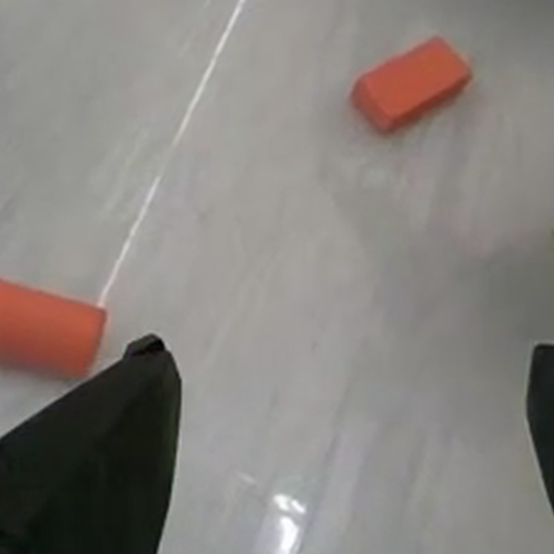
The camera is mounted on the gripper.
If this photo were rotated 180 degrees, which would then sit nearer the bottom edge, the orange block at (408, 82) or the orange cylinder at (15, 322)?
[A] the orange cylinder [B] the orange block
B
From the viewpoint of someone facing the lens, which side is the orange block at (408, 82) on when compared to the orange cylinder at (15, 322), right or left?
[A] right [B] left
B
To centre the orange block at (408, 82) in a zoomed-in view, which direction should the view window pan, left or right?
[A] left [B] right
B
